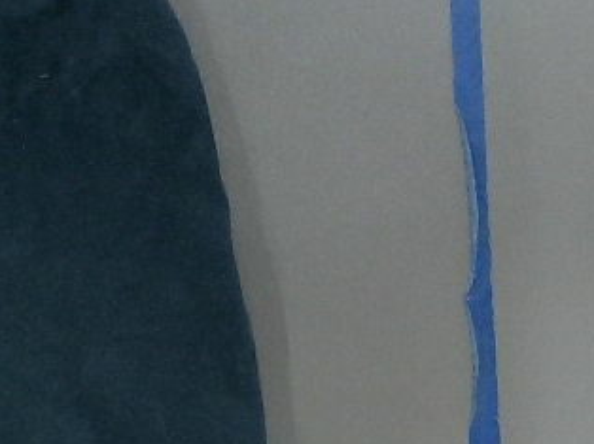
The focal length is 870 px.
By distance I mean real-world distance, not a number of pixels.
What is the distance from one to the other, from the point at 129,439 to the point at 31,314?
0.162ft

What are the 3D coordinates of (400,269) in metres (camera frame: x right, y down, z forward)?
(0.033, 0.015, 0.278)

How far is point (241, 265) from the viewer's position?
0.283 m

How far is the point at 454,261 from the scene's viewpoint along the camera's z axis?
27.7 centimetres

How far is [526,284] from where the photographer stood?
274mm

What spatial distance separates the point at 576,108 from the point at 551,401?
94 millimetres

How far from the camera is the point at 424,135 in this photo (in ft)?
0.916

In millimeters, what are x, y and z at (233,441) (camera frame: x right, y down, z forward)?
(-19, 66, 273)

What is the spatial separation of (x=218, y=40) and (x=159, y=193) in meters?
0.053

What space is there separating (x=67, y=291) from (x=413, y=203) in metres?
0.111

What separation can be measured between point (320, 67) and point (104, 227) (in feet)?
0.279

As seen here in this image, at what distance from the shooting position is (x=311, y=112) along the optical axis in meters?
0.283

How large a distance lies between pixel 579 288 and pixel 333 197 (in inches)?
3.29

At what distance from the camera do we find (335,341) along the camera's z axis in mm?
279

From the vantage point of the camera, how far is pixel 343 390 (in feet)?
0.913

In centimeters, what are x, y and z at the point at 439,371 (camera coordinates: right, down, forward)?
(4.5, 4.7, 27.6)

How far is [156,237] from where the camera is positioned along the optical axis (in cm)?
28.1

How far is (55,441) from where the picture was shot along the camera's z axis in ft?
0.921
